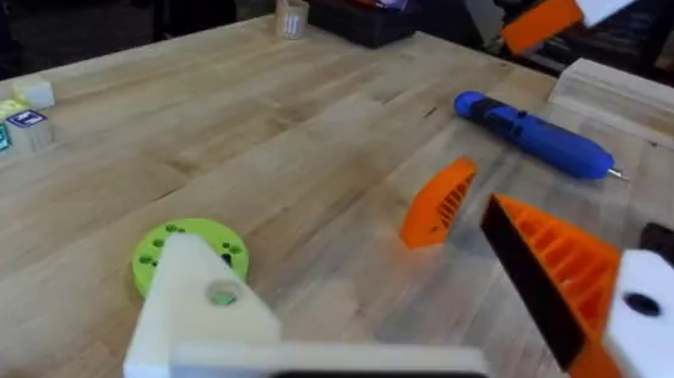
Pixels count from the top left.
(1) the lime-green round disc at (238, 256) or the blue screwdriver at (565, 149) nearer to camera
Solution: The lime-green round disc
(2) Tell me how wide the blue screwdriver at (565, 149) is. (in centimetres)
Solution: Roughly 4.1 centimetres
